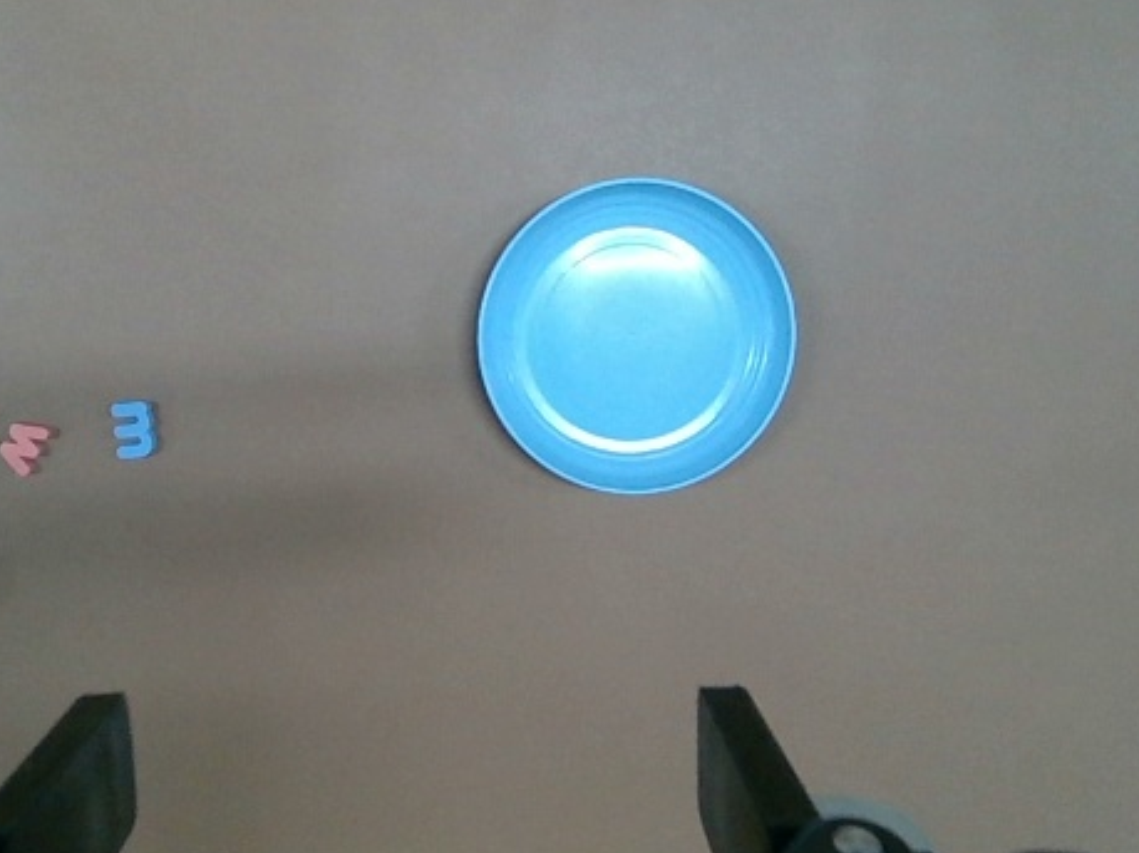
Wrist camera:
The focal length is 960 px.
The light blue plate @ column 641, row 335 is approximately 8 inches in width.
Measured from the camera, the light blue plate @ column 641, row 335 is 24 inches away.
